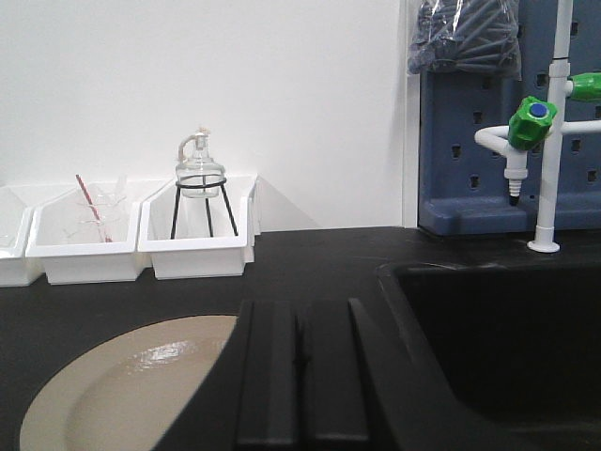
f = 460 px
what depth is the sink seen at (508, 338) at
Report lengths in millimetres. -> It's 696 millimetres away.
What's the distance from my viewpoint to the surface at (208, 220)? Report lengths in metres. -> 0.825 metres.
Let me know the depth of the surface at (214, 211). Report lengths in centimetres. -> About 82.5 centimetres from the camera.
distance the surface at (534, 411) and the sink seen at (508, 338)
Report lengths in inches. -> My estimate is 5.2 inches.
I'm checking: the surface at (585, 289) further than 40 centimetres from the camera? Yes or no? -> Yes
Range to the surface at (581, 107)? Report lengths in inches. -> Approximately 31.8 inches.
